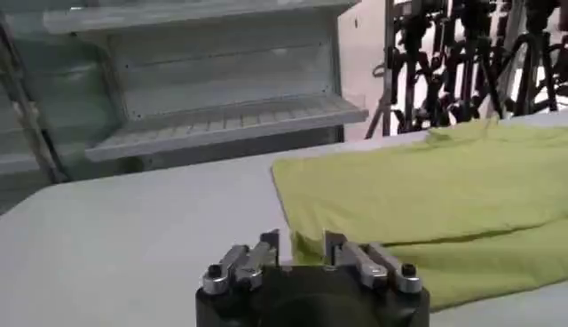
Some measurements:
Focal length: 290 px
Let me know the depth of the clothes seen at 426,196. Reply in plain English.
33.4 cm, roughly.

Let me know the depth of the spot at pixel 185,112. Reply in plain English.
120.3 cm, roughly.

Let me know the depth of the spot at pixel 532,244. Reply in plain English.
24.7 cm, roughly.

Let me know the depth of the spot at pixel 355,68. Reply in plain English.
129.1 cm, roughly.

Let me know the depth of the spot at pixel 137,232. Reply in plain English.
32.8 cm, roughly.

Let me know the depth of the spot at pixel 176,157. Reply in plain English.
125.9 cm, roughly.

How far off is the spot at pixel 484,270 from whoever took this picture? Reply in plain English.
22.6 cm from the camera.

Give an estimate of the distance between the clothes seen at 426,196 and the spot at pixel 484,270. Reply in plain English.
About 11.8 cm apart.

